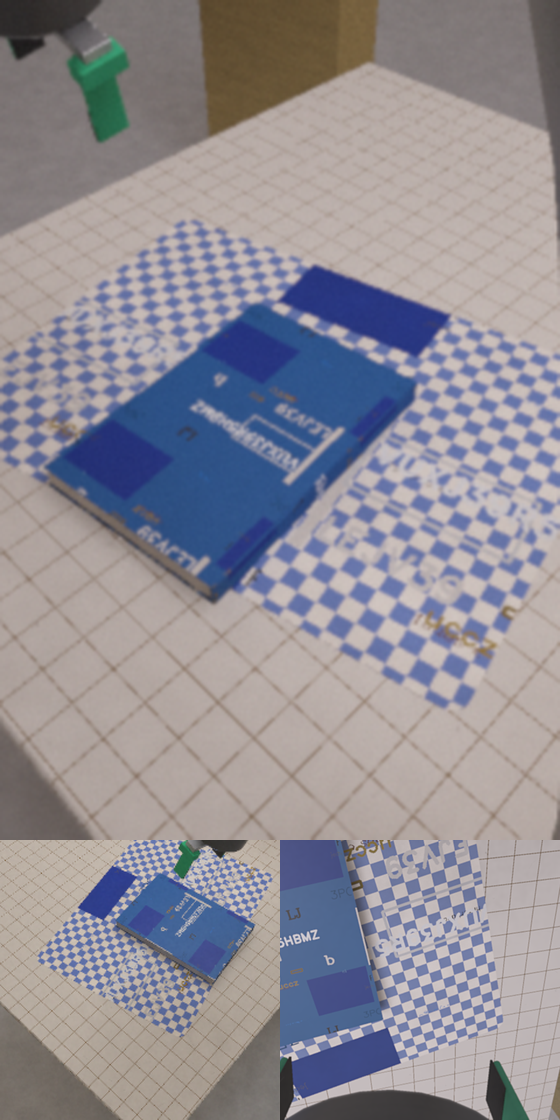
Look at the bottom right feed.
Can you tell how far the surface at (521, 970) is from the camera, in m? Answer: Roughly 0.483 meters.
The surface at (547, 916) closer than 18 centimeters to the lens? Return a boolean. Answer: false
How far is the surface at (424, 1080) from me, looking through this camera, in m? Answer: 0.540 meters from the camera.
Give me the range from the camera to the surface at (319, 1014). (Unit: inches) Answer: Close to 16.4 inches.
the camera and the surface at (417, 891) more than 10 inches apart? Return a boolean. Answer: true
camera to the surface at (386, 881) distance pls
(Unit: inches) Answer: The surface at (386, 881) sits about 15.0 inches away.
